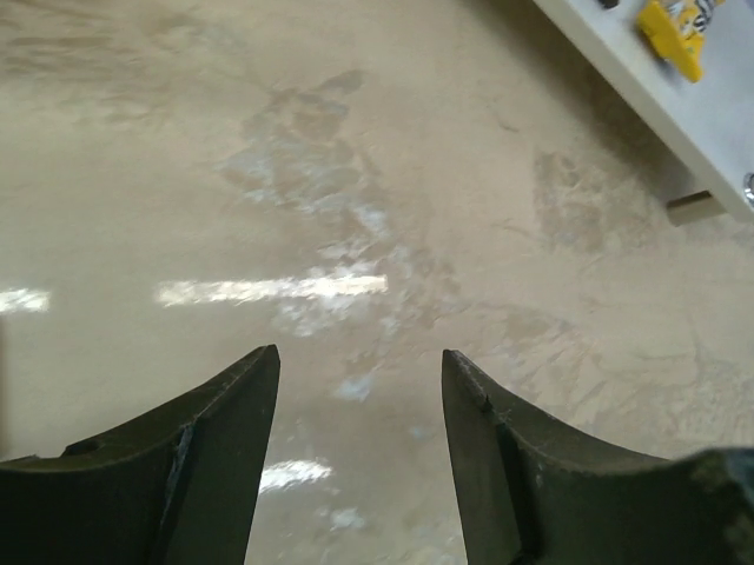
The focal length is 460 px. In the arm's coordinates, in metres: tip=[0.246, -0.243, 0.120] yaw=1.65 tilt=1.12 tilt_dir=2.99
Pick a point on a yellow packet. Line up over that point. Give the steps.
Yellow packet: pixel (674, 24)
Spot straight below the gripper: (280, 373)
Gap right in the image ≈ 0.235 m
Gap up in the image ≈ 0.235 m
Image right, in the arm's axes = (cos(yaw), sin(yaw)) = (cos(1.65), sin(1.65)) = (-0.079, 0.997)
Image up, in the arm's axes = (-sin(yaw), cos(yaw)) = (-0.997, -0.079)
Move = gap right · image right + gap up · image up = 0.235 · (-0.079, 0.997) + 0.235 · (-0.997, -0.079) = (-0.253, 0.216) m
New position = tip + move = (0.246, -0.243) + (-0.253, 0.216) = (-0.007, -0.027) m
Distance to move = √((-0.253)² + 0.216²) = 0.333 m
Lined up before moving (within 0.02 m)? 0.333 ≥ 0.02, so no
